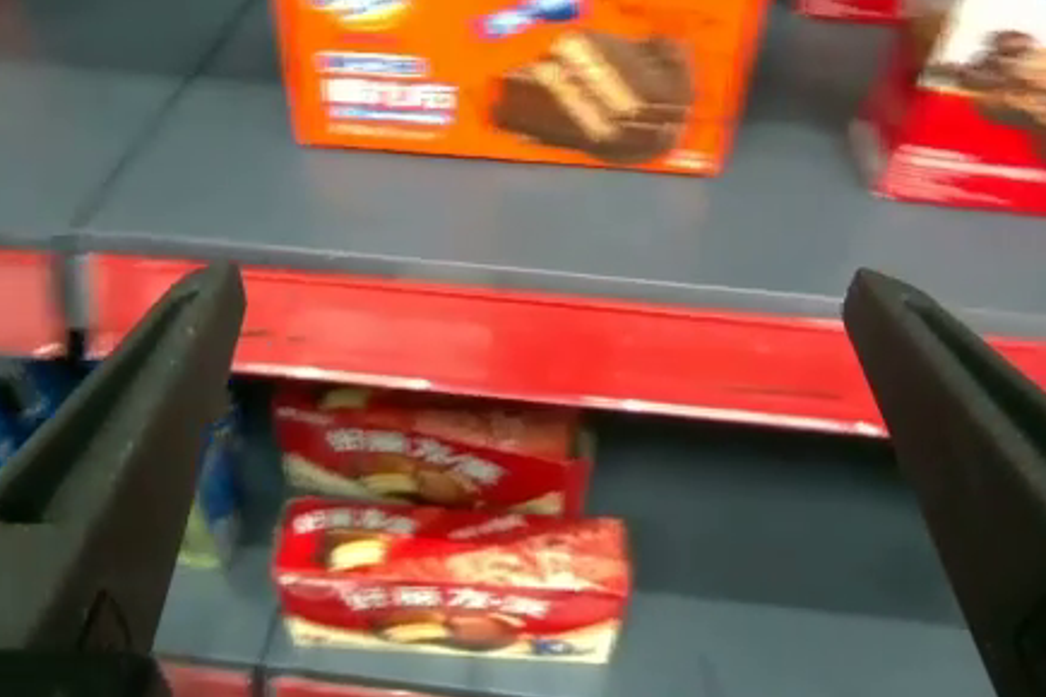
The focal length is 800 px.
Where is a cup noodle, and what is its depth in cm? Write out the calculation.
Position in the image: (409, 578)
Endpoints: (274, 569), (629, 592)
Apparent size = √((629 - 274)² + (592 - 569)²) = 356 px
True size ≈ 24.3 cm
Depth = focal length × true size / apparent size = 800 × 24.3 / 356 = 54.6 cm
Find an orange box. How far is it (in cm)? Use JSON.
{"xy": [523, 15], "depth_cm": 29.9}
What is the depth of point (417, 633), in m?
0.587
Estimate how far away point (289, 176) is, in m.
0.333
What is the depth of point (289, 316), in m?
0.298
